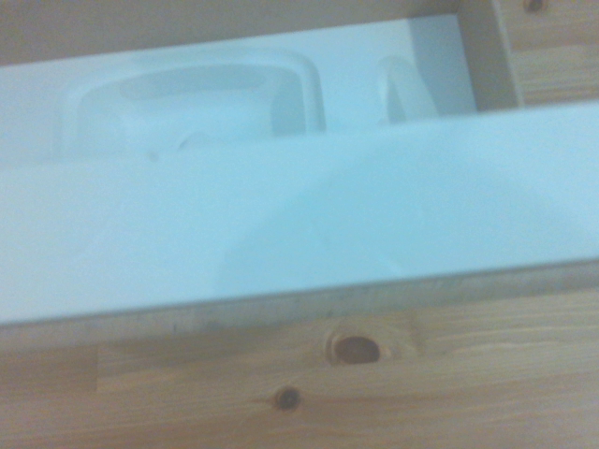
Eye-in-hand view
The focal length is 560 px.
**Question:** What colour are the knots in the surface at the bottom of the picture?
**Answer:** The knots are dark brown.

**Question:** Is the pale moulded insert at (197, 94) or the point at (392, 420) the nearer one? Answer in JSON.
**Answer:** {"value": "point at (392, 420)"}

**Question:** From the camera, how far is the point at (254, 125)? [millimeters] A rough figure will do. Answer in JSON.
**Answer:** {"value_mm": 443}

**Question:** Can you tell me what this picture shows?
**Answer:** A blurry view of an open box with a pale moulded insert inside and a long white panel lying across the front, all on a knotty wooden surface.

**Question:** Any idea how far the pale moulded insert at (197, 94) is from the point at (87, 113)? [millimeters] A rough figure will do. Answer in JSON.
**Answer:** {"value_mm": 84}

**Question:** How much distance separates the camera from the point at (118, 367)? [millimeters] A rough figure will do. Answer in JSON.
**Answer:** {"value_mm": 410}

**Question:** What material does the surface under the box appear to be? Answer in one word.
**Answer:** Wood

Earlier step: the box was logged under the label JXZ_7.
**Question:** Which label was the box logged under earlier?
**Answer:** JXZ_7

